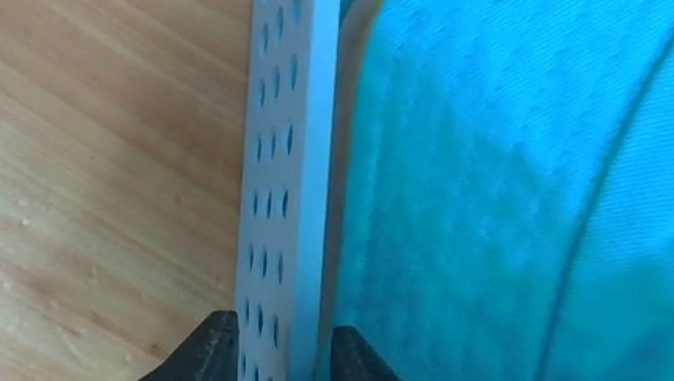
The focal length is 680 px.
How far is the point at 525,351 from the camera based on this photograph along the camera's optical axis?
4.87 inches

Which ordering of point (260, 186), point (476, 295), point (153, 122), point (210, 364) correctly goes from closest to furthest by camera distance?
point (210, 364) < point (476, 295) < point (260, 186) < point (153, 122)

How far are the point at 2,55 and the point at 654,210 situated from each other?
16.3 centimetres

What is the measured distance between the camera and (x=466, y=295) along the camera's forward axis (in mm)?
131

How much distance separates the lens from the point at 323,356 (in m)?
0.141

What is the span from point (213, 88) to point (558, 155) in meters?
0.116

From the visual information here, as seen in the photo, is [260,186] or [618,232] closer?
[618,232]

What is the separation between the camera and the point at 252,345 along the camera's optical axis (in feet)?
0.527

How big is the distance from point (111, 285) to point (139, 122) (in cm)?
4.8

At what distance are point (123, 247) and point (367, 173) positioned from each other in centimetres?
8.8

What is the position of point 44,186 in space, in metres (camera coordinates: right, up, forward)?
(-0.082, 0.001, 0.185)

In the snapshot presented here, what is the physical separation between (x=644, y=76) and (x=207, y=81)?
12.6 centimetres

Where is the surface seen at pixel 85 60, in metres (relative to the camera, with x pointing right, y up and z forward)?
(-0.071, 0.037, 0.191)

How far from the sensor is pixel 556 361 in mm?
121

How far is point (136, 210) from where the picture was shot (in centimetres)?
19.5

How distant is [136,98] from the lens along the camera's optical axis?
196 mm

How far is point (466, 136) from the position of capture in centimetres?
12.9

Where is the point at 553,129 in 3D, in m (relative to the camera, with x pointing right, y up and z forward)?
(0.037, 0.010, 0.121)

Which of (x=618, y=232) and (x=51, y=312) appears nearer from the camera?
(x=618, y=232)

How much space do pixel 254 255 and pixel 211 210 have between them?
4.1cm

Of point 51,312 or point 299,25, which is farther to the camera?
point 51,312

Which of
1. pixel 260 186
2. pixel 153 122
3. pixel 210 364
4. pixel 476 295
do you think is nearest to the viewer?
pixel 210 364

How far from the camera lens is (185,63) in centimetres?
20.2
